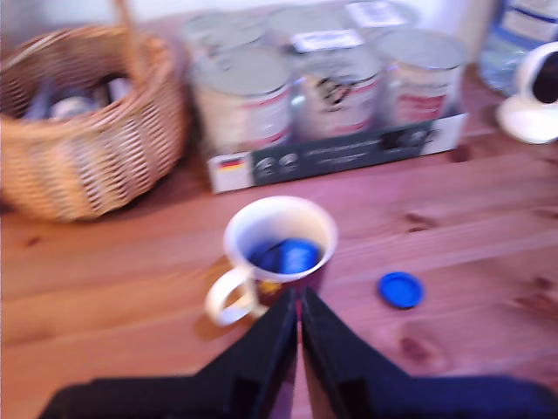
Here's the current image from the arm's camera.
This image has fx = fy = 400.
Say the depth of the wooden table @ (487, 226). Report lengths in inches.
approximately 16.4 in
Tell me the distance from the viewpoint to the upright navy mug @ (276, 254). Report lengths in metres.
approximately 0.331 m
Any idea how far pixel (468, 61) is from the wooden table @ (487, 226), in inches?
approximately 15.4 in
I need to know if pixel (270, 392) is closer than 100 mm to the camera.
yes
